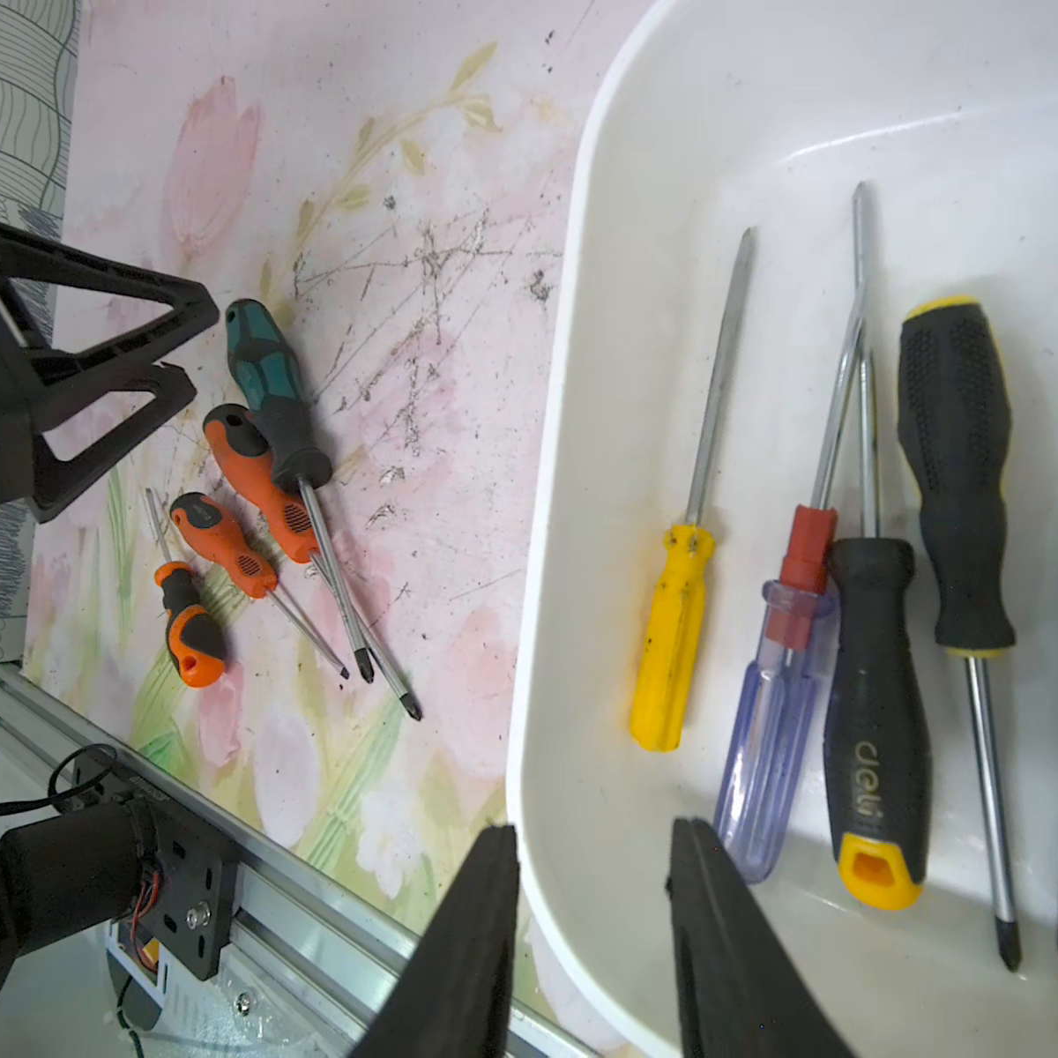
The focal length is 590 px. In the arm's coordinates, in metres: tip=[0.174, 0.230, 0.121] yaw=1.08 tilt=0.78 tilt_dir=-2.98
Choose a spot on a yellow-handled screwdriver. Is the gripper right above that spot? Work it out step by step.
Yellow-handled screwdriver: pixel (680, 592)
Going straight down, the gripper lands at: (755, 738)
Offset right in the picture ~ -0.023 m
Offset up in the picture ~ 0.040 m
Picture right, in the arm's axes = (cos(yaw), sin(yaw)) = (cos(1.08), sin(1.08)) = (0.471, 0.882)
Picture up, in the arm's axes = (-sin(yaw), cos(yaw)) = (-0.882, 0.471)
Move = offset right * picture right + offset up * picture up = -0.023 * (0.471, 0.882) + 0.040 * (-0.882, 0.471) = (-0.046, -0.001) m
Target = tip + move = (0.174, 0.230) + (-0.046, -0.001) = (0.128, 0.229) m
Length of the move = sqrt((-0.046)**2 + (-0.001)**2) = 0.046 m
Lined up (within 0.02 m)? 0.046 >= 0.02, so no
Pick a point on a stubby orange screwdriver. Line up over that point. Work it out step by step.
Stubby orange screwdriver: pixel (210, 531)
Going straight down, the gripper lands at: (755, 738)
Offset right in the picture ~ -0.300 m
Offset up in the picture ~ 0.072 m
Picture right, in the arm's axes = (cos(yaw), sin(yaw)) = (cos(1.08), sin(1.08)) = (0.471, 0.882)
Picture up, in the arm's axes = (-sin(yaw), cos(yaw)) = (-0.882, 0.471)
Move = offset right * picture right + offset up * picture up = -0.300 * (0.471, 0.882) + 0.072 * (-0.882, 0.471) = (-0.205, -0.231) m
Target = tip + move = (0.174, 0.230) + (-0.205, -0.231) = (-0.031, -0.001) m
Length of the move = sqrt((-0.205)**2 + (-0.231)**2) = 0.309 m
Lined up before moving (within 0.02 m)? 0.309 >= 0.02, so no
